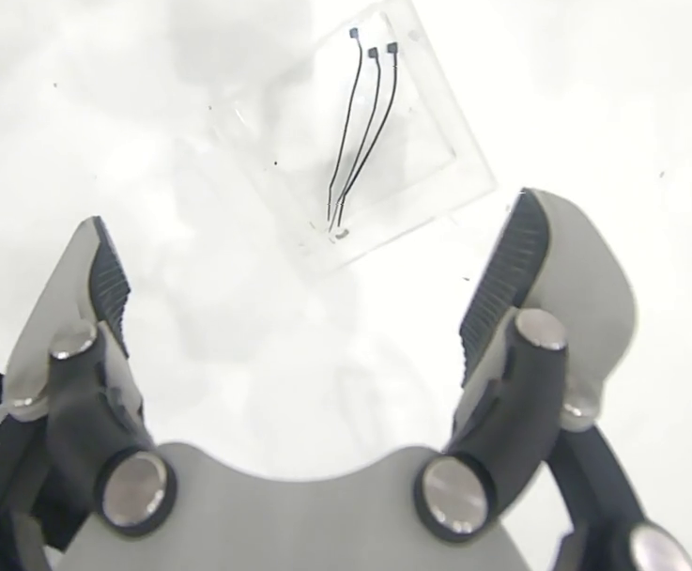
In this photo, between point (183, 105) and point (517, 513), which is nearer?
point (183, 105)

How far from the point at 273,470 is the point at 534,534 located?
0.652 ft

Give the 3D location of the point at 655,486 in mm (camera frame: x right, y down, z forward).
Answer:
(208, 128, 352)

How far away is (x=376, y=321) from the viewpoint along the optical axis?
0.865 ft

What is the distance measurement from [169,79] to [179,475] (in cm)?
18.1

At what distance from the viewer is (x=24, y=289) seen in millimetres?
232

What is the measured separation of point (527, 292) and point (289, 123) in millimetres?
149

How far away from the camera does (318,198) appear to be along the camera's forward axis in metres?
0.219

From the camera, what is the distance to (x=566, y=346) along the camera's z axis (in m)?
0.082

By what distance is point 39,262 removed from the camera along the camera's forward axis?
8.80 inches

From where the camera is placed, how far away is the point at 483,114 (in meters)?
0.204

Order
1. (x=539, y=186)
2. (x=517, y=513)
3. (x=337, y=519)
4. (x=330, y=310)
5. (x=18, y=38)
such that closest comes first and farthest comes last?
1. (x=337, y=519)
2. (x=18, y=38)
3. (x=539, y=186)
4. (x=330, y=310)
5. (x=517, y=513)

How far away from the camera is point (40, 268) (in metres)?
0.226

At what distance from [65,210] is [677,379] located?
38.0 cm

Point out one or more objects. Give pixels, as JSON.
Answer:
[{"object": "clear flat tray", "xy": [452, 144]}]

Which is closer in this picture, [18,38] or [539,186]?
[18,38]

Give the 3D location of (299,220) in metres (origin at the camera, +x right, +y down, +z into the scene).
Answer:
(-0.026, -0.037, 0.224)

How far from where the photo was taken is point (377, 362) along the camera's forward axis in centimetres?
28.0
